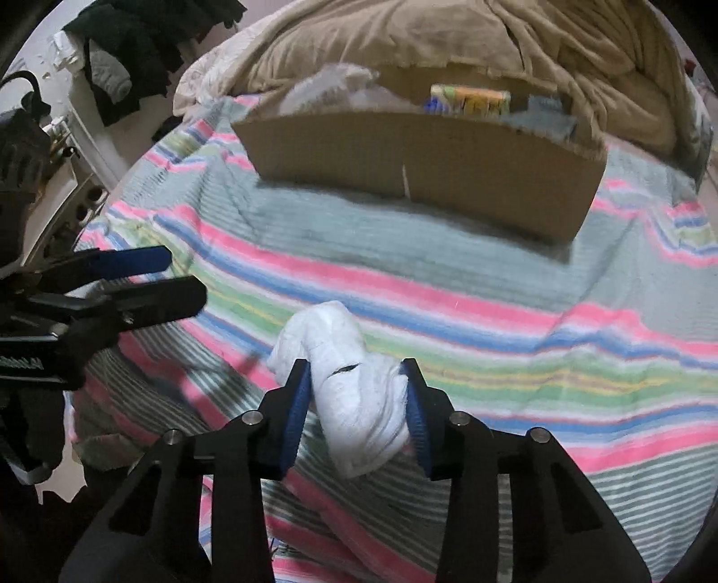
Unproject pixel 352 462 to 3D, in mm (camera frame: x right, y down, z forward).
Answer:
(-1, 67, 95)

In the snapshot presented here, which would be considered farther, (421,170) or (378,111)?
(421,170)

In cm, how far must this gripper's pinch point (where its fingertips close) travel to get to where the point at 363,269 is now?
6.4

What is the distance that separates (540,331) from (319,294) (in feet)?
0.443

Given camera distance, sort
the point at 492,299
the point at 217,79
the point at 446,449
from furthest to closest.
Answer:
the point at 217,79, the point at 492,299, the point at 446,449

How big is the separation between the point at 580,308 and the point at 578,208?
0.054m

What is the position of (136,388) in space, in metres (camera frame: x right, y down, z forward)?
(-0.148, 0.064, 0.136)

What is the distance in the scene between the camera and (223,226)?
0.210m

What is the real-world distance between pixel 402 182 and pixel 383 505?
178 mm

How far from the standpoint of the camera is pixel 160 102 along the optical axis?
3.622ft

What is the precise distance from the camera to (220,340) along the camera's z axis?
6.48 inches

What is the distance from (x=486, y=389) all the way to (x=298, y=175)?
194mm

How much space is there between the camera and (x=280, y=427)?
7.6 centimetres

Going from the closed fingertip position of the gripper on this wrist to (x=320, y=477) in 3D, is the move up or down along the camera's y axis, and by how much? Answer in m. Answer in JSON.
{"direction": "down", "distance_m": 0.057}

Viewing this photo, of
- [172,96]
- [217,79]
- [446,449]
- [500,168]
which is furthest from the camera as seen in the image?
[172,96]

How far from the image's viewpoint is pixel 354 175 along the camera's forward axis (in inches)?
6.83

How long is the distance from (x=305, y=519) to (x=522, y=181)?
209 mm

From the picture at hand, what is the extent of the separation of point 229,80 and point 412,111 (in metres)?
0.626

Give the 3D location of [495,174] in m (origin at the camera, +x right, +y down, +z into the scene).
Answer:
(0.072, -0.061, 0.119)

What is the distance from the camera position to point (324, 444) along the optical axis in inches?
5.08

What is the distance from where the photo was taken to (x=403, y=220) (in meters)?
0.166

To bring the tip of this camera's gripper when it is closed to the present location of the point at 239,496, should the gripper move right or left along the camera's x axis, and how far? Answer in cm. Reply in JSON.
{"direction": "left", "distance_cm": 2.8}

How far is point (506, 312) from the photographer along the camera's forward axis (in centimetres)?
13.8

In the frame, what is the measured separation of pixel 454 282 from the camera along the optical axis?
0.151 m

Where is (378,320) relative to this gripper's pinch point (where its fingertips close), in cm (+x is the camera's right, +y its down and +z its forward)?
(1.3, -2.1, 3.1)

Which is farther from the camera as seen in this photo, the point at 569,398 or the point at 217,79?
the point at 217,79

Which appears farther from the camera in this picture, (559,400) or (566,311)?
(566,311)
